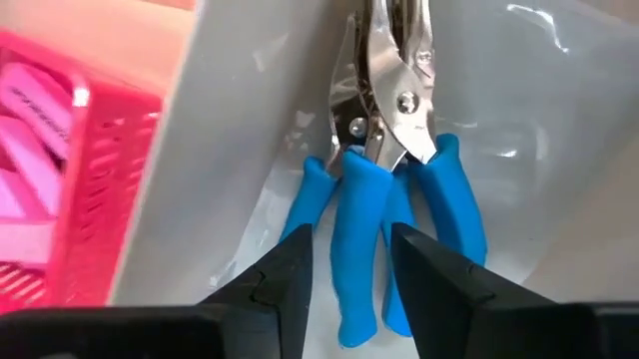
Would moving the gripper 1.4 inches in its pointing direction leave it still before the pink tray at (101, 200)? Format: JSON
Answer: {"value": false}
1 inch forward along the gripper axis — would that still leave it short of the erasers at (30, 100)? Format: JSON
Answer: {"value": true}
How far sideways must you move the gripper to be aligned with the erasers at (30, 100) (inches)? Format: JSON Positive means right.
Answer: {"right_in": -5.8}
